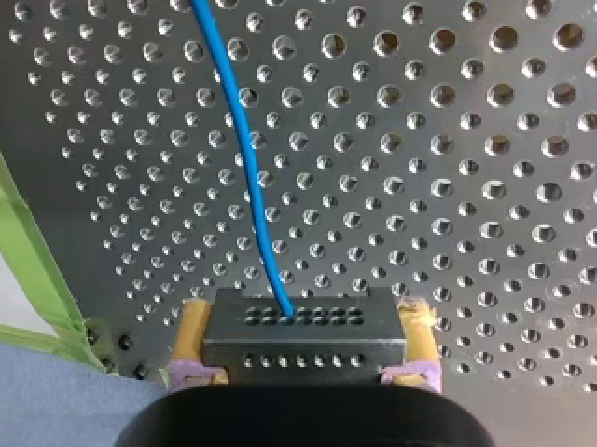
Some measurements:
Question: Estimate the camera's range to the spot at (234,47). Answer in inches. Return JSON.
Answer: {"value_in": 8.9}

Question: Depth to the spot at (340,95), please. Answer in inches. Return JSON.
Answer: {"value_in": 8.9}

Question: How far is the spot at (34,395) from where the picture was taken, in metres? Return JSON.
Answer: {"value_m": 0.490}

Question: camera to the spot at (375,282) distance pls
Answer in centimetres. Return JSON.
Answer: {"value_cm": 27.6}

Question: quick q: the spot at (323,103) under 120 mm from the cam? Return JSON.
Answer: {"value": false}

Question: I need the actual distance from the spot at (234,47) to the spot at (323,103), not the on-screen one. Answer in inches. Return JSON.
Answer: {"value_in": 1.6}

